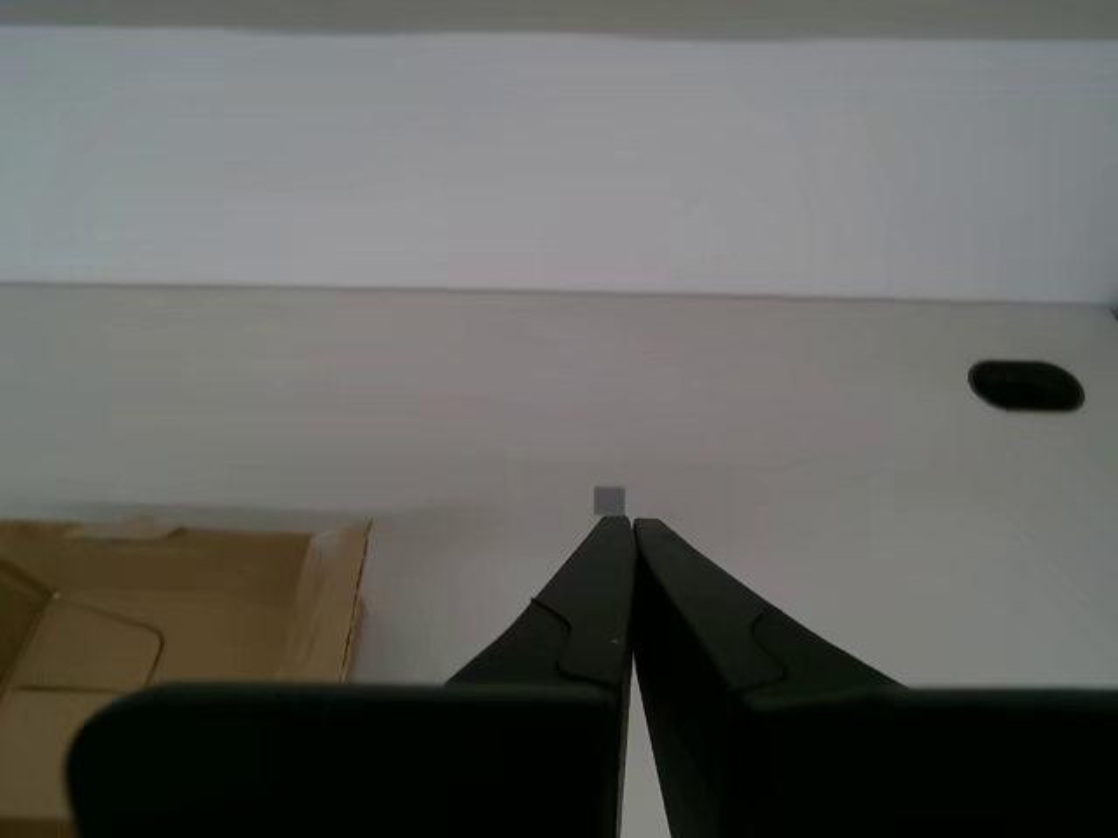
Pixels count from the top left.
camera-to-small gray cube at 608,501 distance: 543 millimeters
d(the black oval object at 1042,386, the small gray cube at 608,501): 411 millimeters
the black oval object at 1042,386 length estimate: 97 millimeters
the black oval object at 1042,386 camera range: 608 millimeters
